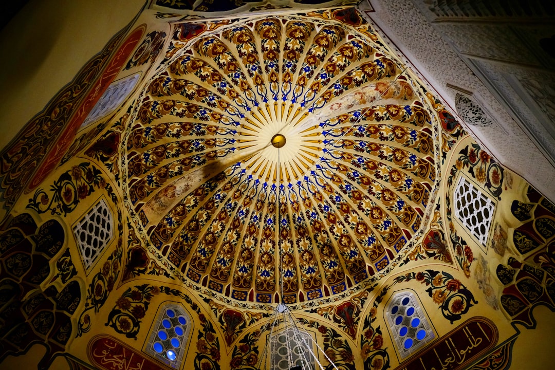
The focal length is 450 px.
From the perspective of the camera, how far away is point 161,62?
7.28 meters

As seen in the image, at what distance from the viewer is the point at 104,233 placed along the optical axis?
8.70 metres

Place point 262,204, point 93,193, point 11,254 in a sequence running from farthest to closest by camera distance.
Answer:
point 262,204 > point 93,193 > point 11,254

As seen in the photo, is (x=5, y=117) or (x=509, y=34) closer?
(x=509, y=34)

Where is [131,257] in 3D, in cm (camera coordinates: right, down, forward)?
(-308, 154, 945)

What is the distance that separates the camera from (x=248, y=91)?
10.0m

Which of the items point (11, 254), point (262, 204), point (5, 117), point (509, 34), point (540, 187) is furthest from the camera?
point (262, 204)

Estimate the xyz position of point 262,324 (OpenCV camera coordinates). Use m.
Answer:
(-0.36, 3.34, 10.73)

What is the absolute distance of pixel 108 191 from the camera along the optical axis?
8836 millimetres

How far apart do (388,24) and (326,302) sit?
7238mm

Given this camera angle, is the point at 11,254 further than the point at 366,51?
No

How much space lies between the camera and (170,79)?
29.9 feet

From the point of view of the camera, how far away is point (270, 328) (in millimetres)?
10742

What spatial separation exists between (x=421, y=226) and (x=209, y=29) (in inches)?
241

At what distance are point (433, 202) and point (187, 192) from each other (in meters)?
5.59

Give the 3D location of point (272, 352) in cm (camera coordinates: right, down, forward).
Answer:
(-13, 389, 1038)

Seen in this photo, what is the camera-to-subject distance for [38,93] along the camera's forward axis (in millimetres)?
4332

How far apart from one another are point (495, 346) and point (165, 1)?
775 centimetres

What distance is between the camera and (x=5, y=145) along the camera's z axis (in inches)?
178

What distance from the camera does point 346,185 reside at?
11078mm

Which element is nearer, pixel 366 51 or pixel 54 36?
pixel 54 36

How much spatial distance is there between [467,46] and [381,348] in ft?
24.0

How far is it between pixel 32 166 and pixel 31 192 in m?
1.40
